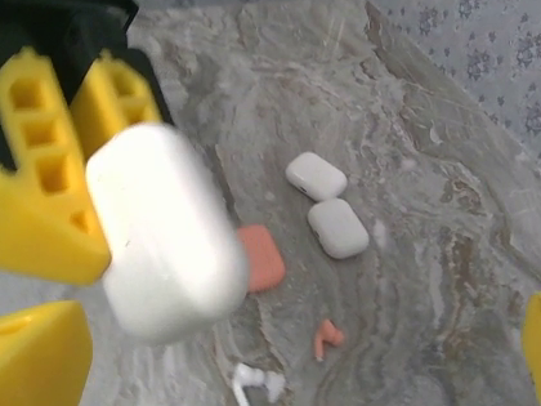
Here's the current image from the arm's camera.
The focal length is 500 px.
which direction should the gripper slide sideways so it gets closer to the red earbud at [329, 334]?
Answer: Right
From the red earbud at [329, 334] to the white earbud at [250, 383]: what is the 3D move in camera-relative left/right, up/down and forward/back? (Unit: mm) A rough figure will do.
Answer: 58mm to the left, then 22mm down, then 34mm back
